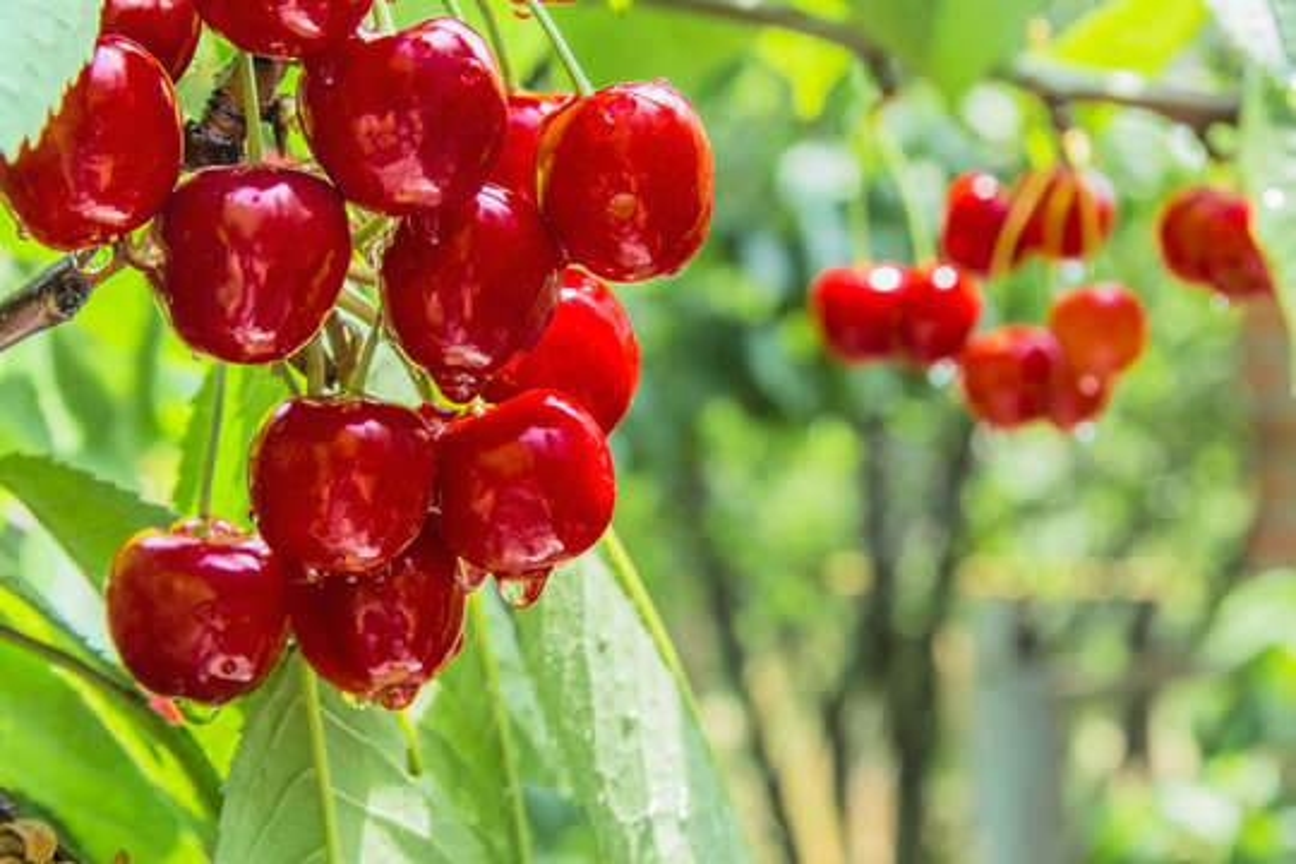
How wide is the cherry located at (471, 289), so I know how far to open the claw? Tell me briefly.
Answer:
I'd put it at 23 millimeters.
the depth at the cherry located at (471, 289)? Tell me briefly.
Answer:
It's about 298 millimeters away.
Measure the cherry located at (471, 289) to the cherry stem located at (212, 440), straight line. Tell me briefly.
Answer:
Looks like 59 millimeters.
